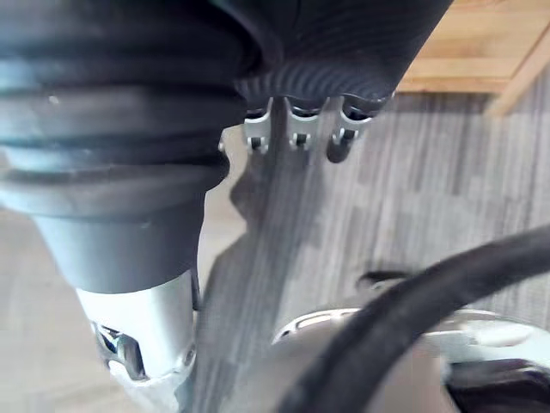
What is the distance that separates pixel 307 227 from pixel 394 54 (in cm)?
51.8

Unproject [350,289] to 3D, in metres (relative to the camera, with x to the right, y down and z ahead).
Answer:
(0.175, 0.156, 0.545)

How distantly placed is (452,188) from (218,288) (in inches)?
21.87

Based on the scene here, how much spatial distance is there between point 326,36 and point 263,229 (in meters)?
0.57

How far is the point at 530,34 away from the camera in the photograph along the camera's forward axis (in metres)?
0.35

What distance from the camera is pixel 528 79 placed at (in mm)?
412

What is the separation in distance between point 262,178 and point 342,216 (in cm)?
21.4

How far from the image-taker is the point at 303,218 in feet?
1.97

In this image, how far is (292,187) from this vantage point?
61.9 cm

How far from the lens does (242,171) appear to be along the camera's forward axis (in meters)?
0.67

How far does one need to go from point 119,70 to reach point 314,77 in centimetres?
5.1

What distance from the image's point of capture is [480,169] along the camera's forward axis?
509mm

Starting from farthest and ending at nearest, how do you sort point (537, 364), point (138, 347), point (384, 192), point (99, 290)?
point (384, 192), point (537, 364), point (138, 347), point (99, 290)

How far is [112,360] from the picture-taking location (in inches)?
4.44

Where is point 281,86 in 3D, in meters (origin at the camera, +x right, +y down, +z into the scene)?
(0.004, -0.038, 0.076)

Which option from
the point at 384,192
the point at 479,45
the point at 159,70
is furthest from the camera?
the point at 384,192

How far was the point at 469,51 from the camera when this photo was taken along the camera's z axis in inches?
15.96

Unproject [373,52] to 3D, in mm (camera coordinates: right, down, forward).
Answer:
(30, -46, 72)

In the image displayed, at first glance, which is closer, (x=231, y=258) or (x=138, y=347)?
(x=138, y=347)

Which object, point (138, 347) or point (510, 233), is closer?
point (138, 347)

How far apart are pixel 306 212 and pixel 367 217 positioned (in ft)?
0.43

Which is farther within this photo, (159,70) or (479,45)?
(479,45)

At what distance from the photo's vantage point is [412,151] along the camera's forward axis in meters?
0.55
